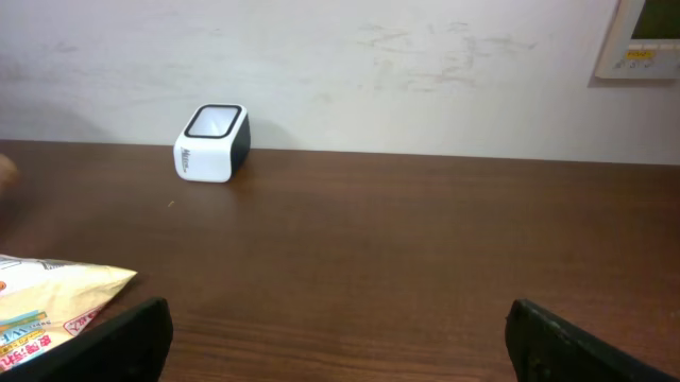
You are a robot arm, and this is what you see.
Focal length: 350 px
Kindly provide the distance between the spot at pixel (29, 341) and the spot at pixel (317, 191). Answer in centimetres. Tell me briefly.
33.8 cm

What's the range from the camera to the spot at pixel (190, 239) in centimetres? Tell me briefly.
Its depth is about 40.3 cm.

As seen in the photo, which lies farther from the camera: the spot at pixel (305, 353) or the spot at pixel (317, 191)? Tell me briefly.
The spot at pixel (317, 191) is the more distant one.

